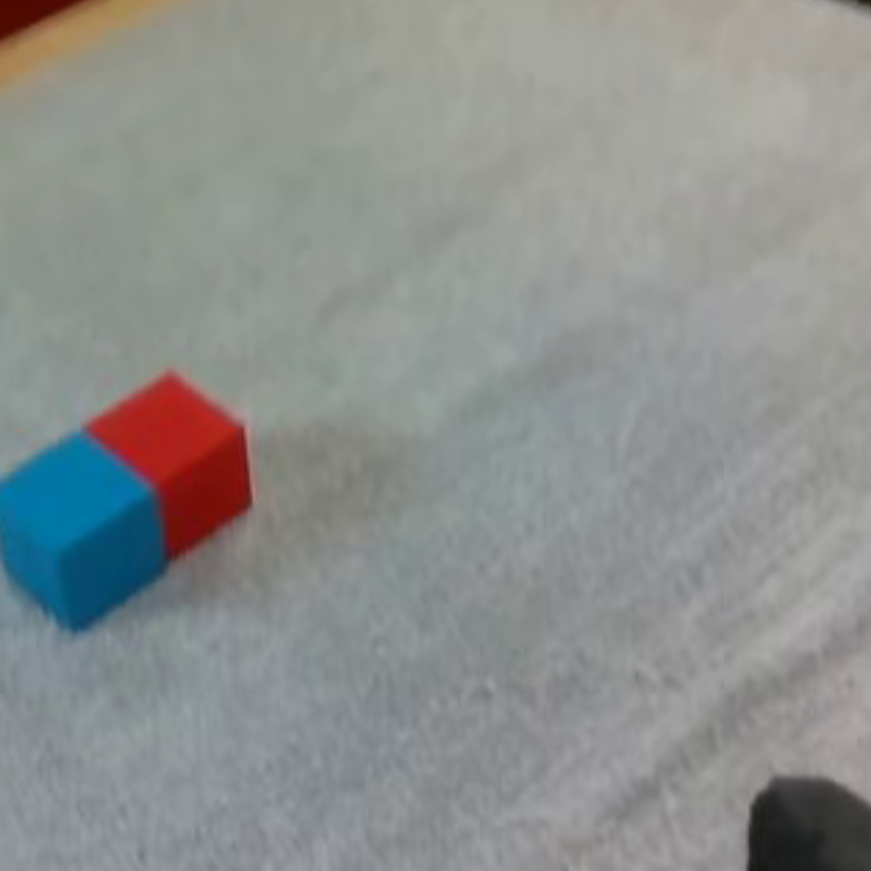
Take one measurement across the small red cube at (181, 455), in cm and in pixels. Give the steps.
Physical span ≈ 4.9 cm
Opposite edges: (140, 392), (226, 522)
Apparent span = √((226 - 140)² + (522 - 392)²) = 156 px
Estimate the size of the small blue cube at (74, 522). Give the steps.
Physical span ≈ 5.1 cm
Opposite edges: (30, 461), (127, 595)
Apparent span = √((127 - 30)² + (595 - 461)²) = 165 px
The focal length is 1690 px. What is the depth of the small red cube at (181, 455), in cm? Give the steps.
Distance from the camera = focal length · physical span / apparent span = 1690 · 4.9 / 156 = 53.1 cm
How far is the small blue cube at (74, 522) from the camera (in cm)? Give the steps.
Distance from the camera = focal length · physical span / apparent span = 1690 · 5.1 / 165 = 52.2 cm
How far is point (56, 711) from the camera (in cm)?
49.7
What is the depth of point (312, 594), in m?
0.519
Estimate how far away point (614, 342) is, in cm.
58.9
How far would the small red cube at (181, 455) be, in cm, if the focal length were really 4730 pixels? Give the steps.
Distance from the camera = focal length · physical span / apparent span = 4730 · 4.9 / 156 = 148.6 cm
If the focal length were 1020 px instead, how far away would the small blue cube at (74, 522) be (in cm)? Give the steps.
Distance from the camera = focal length · physical span / apparent span = 1020 · 5.1 / 165 = 31.5 cm
